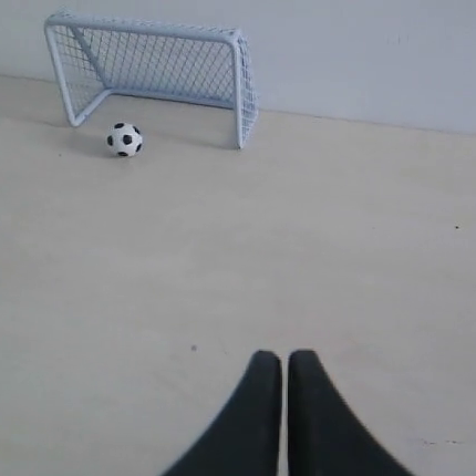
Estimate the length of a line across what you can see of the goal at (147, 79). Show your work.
Real size: about 21.0 cm
Endpoints: (53, 69), (256, 91)
Apparent size = sqrt((256 - 53)^2 + (91 - 69)^2) = 204 px
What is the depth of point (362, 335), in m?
0.419
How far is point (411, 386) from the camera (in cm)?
38.8
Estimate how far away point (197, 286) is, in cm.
45.1
